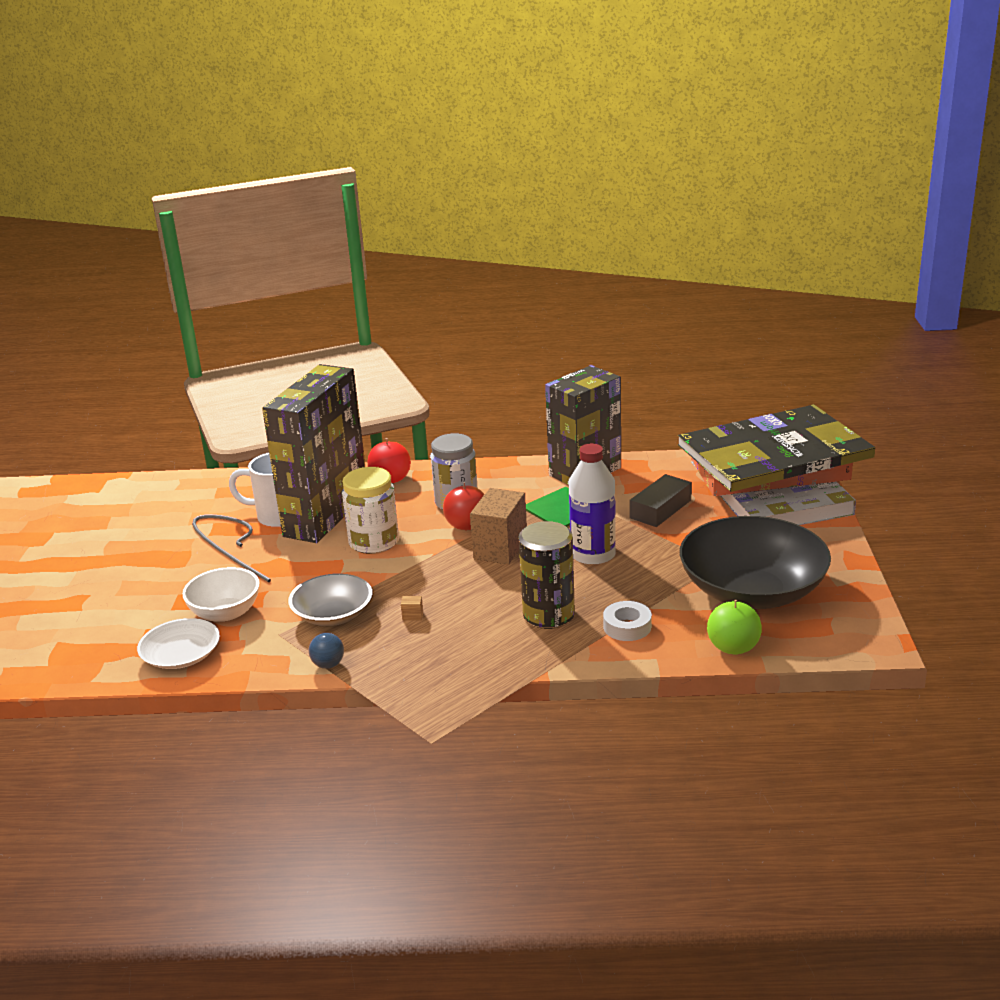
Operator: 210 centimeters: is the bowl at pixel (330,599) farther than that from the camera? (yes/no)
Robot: no
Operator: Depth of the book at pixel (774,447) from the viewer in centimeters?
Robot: 181
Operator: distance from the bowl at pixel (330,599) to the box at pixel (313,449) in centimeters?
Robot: 22
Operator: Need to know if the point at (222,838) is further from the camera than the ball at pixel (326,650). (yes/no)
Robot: yes
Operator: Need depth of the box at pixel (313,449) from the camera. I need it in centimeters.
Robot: 174
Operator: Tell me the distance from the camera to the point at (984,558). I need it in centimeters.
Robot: 278
